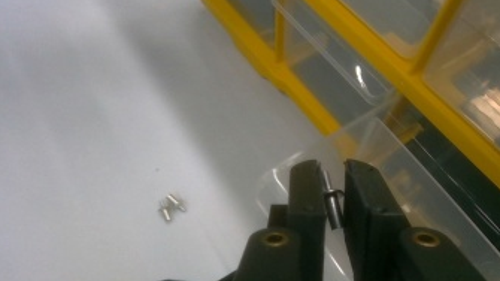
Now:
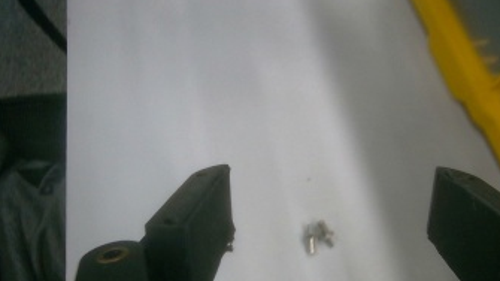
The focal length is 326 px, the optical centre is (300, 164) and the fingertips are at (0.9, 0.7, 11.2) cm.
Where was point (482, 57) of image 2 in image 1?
[268, 42]
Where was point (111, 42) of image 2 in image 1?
out of view
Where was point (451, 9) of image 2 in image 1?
[240, 14]
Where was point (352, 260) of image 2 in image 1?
[205, 219]
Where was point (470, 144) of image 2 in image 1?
[282, 107]
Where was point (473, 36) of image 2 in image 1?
[258, 28]
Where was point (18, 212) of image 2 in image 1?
out of view
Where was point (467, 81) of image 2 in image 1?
[261, 62]
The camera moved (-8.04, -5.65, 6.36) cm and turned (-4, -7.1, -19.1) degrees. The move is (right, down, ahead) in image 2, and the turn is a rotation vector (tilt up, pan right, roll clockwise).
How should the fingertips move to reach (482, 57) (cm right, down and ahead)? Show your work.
In image 1: (268, 42)
Lens distortion: small
Corrected for the turn = (268, 42) rotated by (4, 7.1, 19.1) degrees = (354, 18)
Parallax in x = 354 − 482 = -128 px
Pixels from centre = 354 − 300 = 54 px
Depth = (focal length × move right − pixels from centre × move ahead) ÷ parallax = (326 × (-8.04) − 54 × 6.36) ÷ (-128) = (-2621.04 − 343.44) ÷ (-128) = -2964.48 ÷ (-128) = 23.2 cm
Right of the camera = (x − centre x) × depth ÷ focal length = (482 − 300) × 23.2 ÷ 326 = 13.0 cm
Down from the camera = (y − centre y) × depth ÷ focal length = (57 − 164) × 23.2 ÷ 326 = -7.6 cm
From the fingertips = (right, down, depth) − fingertips = (13.0, -7.6, 23.2) − (0.9, 0.7, 11.2) = (12.1, -8.3, 12.0) cm
Between the fingers? no
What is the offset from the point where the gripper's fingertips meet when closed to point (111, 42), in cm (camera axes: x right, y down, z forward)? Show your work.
In image 1: out of view, so can't triangulate
Estimated depth ≈ 22.7 cm
Right of the camera ≈ -13.4 cm
Down from the camera ≈ -8.6 cm
From the fingertips = (right, down, depth) − fingertips = (-13.4, -8.6, 22.7) − (0.9, 0.7, 11.2) = (-14.3, -9.3, 11.5) cm
Between the fingers? no
